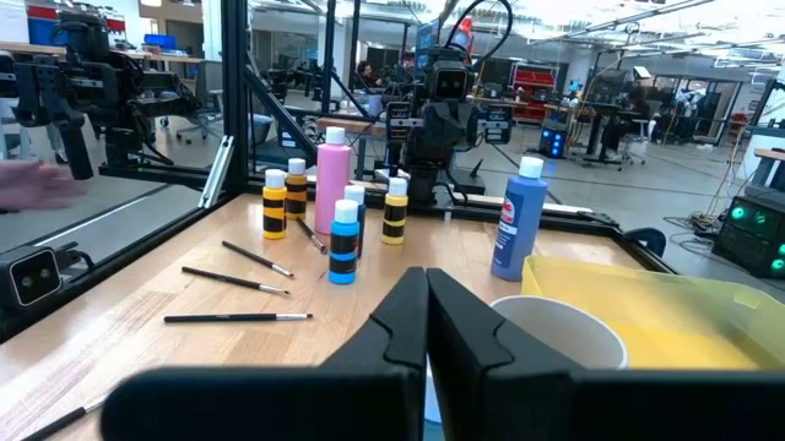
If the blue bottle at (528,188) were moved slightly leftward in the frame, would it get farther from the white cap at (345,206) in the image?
no

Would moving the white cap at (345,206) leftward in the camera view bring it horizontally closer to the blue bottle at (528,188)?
no

